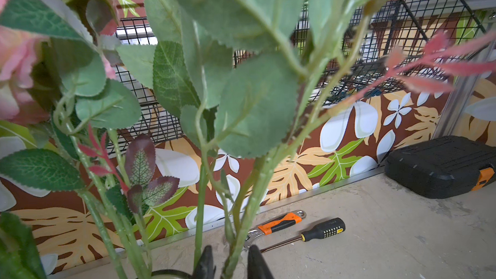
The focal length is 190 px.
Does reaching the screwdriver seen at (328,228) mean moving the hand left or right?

right

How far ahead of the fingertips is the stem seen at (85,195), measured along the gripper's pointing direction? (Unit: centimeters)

4.0 centimeters

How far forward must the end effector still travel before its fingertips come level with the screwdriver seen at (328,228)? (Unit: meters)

0.214 meters

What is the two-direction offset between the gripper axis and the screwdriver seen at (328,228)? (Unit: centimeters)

20.4 centimeters to the right / 22.0 centimeters down

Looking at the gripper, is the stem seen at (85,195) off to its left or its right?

left

